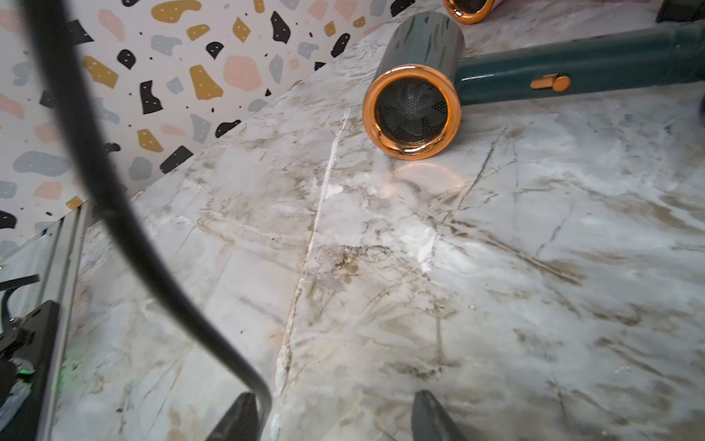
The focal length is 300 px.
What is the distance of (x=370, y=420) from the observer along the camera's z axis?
151 mm

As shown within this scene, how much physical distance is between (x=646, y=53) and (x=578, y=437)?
21.8 centimetres

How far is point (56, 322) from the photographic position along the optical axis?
28.3 cm

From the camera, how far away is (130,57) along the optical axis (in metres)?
0.420

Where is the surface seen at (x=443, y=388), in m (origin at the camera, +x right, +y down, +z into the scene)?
(0.045, 0.078, 0.151)

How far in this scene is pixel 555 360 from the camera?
0.145 metres

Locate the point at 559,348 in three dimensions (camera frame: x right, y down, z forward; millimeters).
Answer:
(98, 57, 148)

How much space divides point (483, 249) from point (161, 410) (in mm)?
231

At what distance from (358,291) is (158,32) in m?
0.462

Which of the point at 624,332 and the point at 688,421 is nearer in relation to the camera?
the point at 688,421

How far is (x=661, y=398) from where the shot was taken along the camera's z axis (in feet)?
0.416

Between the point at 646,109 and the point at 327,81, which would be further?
the point at 327,81

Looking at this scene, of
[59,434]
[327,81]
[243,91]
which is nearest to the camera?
[59,434]

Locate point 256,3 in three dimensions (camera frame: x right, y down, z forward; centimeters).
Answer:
(-15.0, -31.2, 47.6)

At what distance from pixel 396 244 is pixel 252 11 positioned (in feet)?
1.483

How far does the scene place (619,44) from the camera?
0.213 meters

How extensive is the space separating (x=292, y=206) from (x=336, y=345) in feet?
0.456

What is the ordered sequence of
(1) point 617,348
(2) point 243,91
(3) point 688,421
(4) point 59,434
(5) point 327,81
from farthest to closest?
1. (2) point 243,91
2. (5) point 327,81
3. (4) point 59,434
4. (1) point 617,348
5. (3) point 688,421

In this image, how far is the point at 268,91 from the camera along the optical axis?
1.766 feet

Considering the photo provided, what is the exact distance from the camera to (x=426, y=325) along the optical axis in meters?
0.173

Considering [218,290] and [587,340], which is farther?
[218,290]

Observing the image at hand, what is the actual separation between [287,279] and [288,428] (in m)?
0.095

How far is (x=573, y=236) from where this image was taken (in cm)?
18.2
